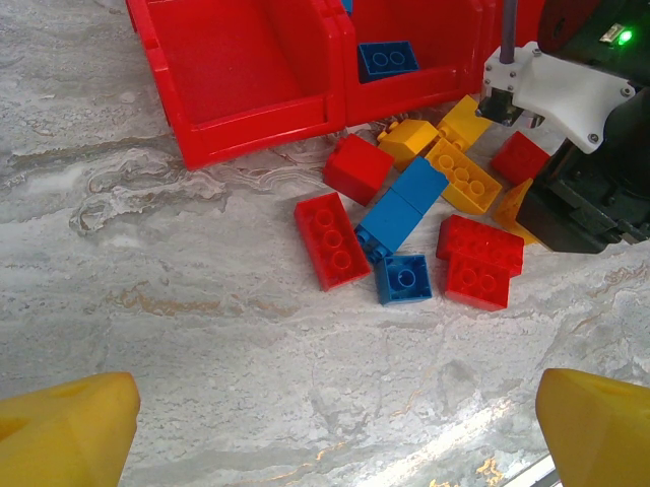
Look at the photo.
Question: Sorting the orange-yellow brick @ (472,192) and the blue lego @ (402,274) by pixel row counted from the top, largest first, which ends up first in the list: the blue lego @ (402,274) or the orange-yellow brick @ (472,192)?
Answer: the blue lego

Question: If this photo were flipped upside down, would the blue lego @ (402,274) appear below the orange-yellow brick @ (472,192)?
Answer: no

